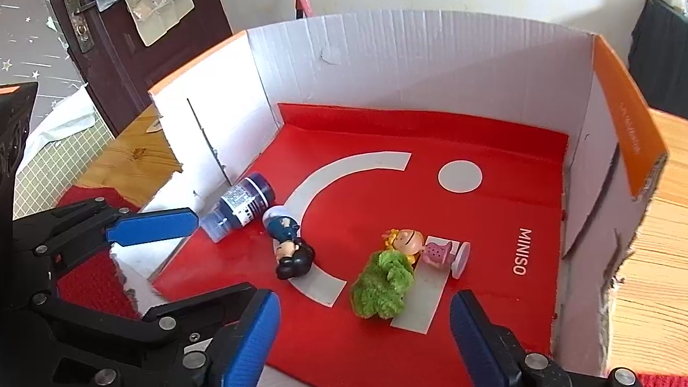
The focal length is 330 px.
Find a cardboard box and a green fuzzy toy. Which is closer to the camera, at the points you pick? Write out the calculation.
Cardboard box: pixel (349, 77), depth ≈ 24.6 cm
Green fuzzy toy: pixel (387, 278), depth ≈ 15.5 cm
Depths: 15.5 < 24.6
Answer: green fuzzy toy
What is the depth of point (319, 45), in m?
0.233
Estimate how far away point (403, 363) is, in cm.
14.5
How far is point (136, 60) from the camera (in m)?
0.986
